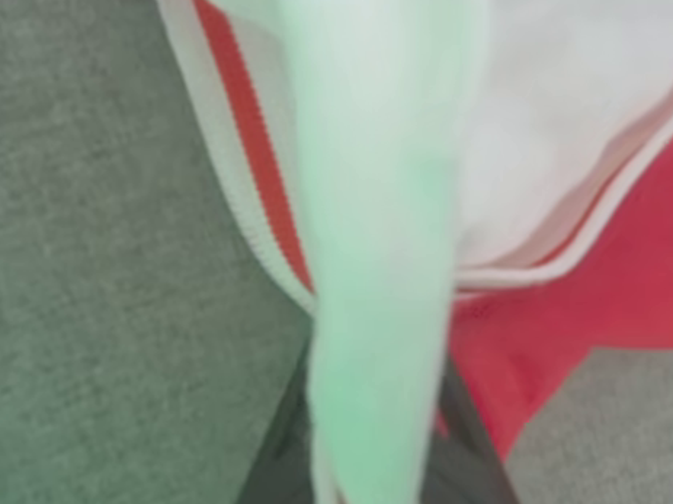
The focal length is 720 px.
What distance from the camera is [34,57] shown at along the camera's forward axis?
0.335 ft

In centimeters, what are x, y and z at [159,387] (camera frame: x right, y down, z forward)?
(-2.6, 2.0, 10.9)

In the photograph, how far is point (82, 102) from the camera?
0.104 metres

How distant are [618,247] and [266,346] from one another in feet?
0.211

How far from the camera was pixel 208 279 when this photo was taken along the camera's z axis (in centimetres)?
11.0

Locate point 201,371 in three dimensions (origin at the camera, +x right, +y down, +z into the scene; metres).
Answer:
(-0.020, 0.018, 0.110)

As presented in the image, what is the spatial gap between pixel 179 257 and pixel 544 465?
7.6cm

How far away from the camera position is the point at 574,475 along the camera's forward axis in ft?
0.434

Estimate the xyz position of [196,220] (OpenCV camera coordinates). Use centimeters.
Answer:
(-2.1, -0.5, 10.9)

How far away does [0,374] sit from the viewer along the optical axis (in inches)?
4.07

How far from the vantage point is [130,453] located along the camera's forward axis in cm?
10.8

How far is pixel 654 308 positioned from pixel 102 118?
0.102 meters

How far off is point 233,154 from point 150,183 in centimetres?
1.3

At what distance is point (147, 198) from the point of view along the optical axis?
0.107 meters

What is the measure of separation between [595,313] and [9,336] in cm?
9.5

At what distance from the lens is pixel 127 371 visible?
4.24 inches

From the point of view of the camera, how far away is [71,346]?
105 mm
